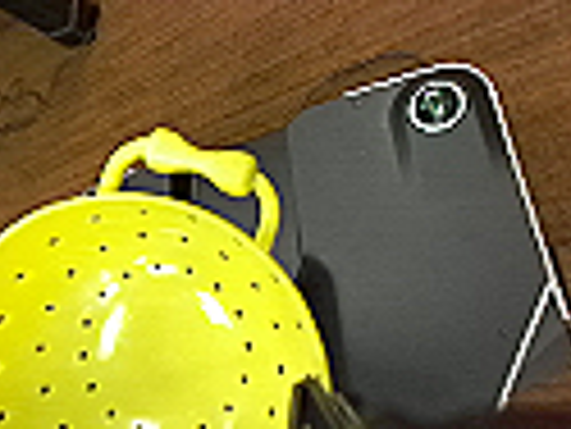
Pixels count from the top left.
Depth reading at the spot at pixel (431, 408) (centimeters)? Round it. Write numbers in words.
thirty-eight centimetres
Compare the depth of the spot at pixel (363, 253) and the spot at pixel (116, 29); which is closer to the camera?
the spot at pixel (363, 253)
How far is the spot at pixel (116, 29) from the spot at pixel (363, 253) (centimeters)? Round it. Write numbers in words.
ninety centimetres
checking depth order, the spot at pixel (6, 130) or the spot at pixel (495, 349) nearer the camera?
the spot at pixel (495, 349)
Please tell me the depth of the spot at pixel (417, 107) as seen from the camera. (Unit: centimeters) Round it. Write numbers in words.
forty-four centimetres
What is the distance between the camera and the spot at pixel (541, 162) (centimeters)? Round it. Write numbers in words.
sixty-one centimetres
